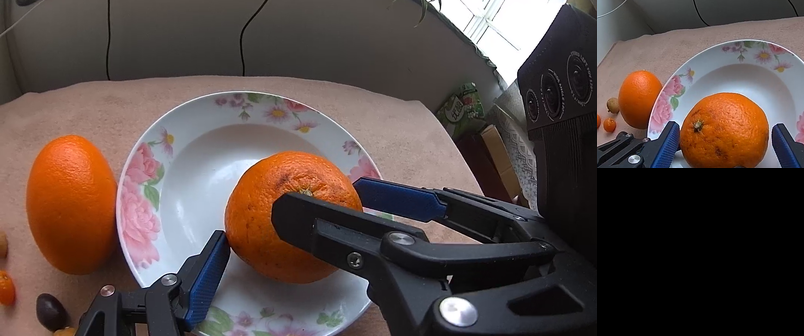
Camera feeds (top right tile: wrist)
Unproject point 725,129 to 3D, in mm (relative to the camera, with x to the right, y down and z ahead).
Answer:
(16, 30, 110)

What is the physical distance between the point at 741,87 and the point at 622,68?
30.7cm

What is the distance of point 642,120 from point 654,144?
11.8 cm

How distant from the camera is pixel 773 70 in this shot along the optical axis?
0.162 m

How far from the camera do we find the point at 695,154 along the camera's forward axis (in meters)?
0.114

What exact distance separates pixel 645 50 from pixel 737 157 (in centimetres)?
31.9

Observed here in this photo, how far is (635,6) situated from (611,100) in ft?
1.309

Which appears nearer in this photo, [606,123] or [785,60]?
[785,60]

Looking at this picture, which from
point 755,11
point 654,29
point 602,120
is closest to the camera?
point 602,120

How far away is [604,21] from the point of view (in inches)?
18.71

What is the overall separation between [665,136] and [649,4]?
20.47 inches

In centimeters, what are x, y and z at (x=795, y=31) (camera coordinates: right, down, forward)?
(12.5, -7.0, 19.6)

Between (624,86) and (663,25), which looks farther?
(663,25)

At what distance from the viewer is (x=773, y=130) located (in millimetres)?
108

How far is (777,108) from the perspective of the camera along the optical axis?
0.496 feet

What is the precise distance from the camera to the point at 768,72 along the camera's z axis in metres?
0.167

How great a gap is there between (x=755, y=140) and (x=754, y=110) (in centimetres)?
2.4

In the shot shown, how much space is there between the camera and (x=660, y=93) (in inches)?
8.24

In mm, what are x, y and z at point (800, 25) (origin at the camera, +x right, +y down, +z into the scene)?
(134, -81, 197)

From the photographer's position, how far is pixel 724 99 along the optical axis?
0.414ft

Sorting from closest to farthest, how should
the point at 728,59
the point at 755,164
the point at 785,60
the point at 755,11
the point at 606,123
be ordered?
the point at 755,164 → the point at 785,60 → the point at 728,59 → the point at 606,123 → the point at 755,11

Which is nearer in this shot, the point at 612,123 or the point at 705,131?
the point at 705,131

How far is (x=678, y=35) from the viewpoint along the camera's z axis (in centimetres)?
32.5
